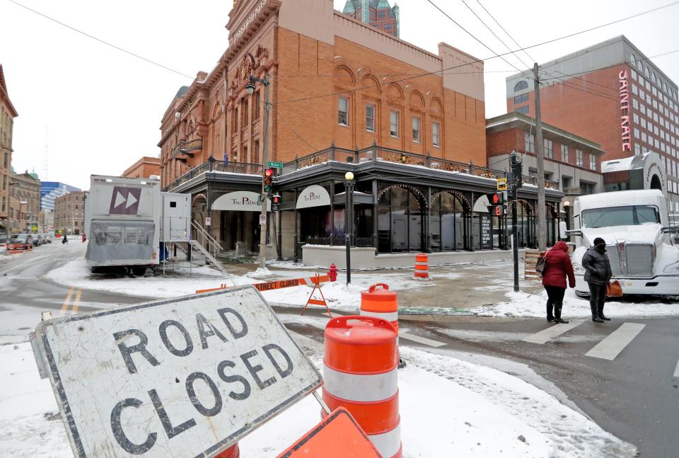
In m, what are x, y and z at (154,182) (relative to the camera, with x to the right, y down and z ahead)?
(-7.65, -1.93, 14.81)

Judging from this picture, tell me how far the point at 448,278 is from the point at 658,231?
679 cm

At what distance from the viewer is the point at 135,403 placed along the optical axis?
1.86 m

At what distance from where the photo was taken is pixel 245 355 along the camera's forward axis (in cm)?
237

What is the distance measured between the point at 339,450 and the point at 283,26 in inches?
1084

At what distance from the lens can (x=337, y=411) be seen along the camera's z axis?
7.06 feet

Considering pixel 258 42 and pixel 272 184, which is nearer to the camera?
pixel 272 184

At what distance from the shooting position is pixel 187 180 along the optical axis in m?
27.2

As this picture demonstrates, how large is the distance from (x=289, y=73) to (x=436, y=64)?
15209 millimetres

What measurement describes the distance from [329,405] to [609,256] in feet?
32.6

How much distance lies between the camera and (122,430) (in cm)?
175

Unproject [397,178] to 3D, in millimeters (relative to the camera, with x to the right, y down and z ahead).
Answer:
(3201, -2794, 19656)

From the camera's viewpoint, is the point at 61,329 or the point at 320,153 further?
the point at 320,153

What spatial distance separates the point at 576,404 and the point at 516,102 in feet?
254

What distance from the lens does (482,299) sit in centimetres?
1015

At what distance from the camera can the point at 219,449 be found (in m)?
1.88

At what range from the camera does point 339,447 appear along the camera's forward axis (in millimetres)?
2023

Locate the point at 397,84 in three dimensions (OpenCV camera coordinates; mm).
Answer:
(4822, -12069, 29969)

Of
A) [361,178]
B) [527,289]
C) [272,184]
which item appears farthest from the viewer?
[361,178]

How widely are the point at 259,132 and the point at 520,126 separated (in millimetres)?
25596

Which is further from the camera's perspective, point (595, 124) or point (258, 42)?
point (595, 124)

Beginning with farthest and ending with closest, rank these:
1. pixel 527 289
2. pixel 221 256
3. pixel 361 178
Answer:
pixel 221 256 > pixel 361 178 > pixel 527 289

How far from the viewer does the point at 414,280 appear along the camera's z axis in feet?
46.3
